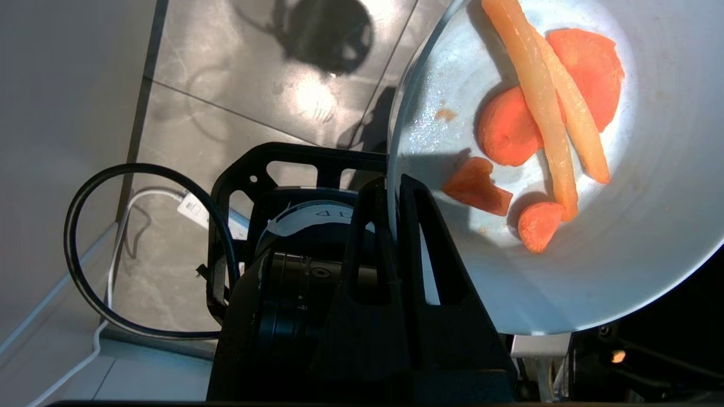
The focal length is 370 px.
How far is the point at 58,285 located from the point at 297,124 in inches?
17.36

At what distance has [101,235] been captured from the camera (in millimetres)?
616

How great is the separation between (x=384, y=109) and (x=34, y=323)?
61.4 cm

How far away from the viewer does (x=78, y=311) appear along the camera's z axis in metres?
0.615

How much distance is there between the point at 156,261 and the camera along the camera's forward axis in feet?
2.625

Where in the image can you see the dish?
(641,250)

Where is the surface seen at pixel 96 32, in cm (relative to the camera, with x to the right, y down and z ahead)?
(-29.6, -19.0, 41.4)

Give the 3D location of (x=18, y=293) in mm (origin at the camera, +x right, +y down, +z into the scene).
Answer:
(-395, 104, 422)

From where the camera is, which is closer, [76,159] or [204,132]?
[76,159]

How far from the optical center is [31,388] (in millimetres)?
526

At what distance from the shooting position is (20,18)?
0.296 m

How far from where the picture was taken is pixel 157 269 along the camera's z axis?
2.657 ft

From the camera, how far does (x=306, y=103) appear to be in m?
0.680

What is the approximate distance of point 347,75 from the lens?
0.667 metres

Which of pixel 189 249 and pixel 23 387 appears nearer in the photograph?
pixel 23 387

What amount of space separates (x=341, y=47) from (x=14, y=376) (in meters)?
0.658

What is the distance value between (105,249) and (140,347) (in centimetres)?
35.2
